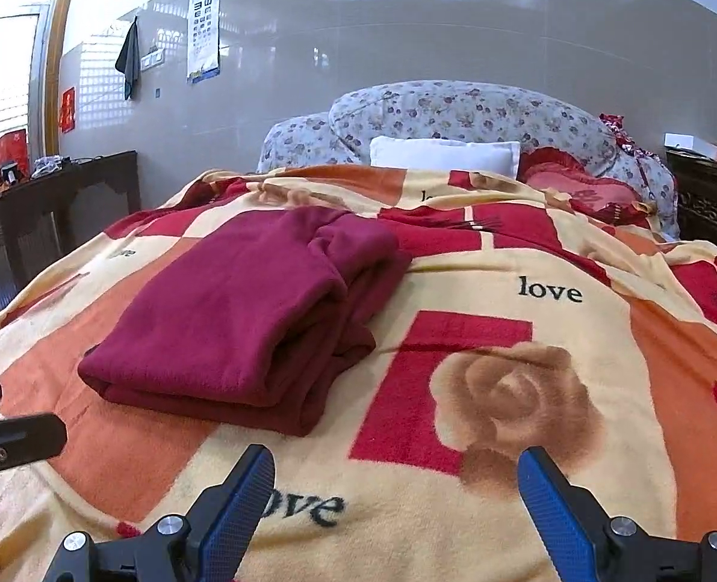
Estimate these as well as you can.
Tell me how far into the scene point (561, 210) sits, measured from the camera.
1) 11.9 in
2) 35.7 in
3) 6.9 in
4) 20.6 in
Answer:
4
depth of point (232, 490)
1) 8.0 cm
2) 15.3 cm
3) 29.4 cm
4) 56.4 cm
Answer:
1
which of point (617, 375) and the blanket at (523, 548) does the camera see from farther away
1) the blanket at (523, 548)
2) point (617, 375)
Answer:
2
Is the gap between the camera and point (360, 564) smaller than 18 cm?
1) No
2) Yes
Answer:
2
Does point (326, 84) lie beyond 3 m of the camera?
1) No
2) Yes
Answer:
1
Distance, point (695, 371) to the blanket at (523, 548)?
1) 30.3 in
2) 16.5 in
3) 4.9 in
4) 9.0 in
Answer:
4
